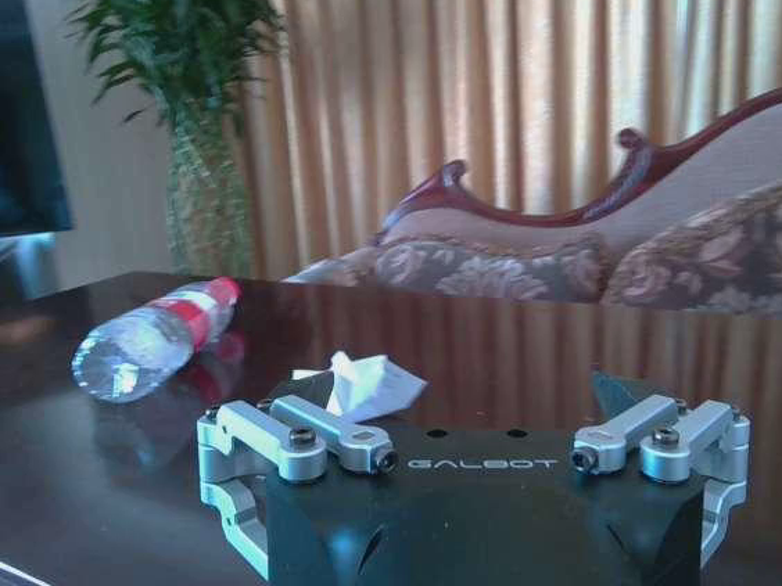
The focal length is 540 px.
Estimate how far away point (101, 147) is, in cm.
256.1
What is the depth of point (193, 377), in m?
0.453
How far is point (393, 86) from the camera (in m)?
2.450
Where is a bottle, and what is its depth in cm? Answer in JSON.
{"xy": [133, 351], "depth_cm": 39.6}
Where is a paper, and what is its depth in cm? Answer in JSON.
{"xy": [370, 388], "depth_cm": 33.5}
